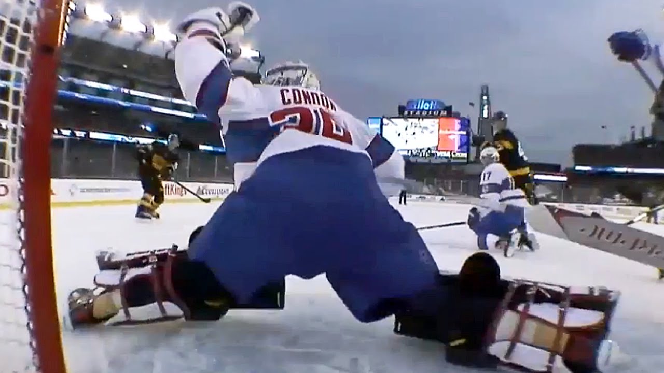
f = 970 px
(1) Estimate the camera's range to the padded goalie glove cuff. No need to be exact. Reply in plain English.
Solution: The camera is 4.4 m from the padded goalie glove cuff.
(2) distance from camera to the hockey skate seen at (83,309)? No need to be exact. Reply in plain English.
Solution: It's roughly 4.6 m from the lens.
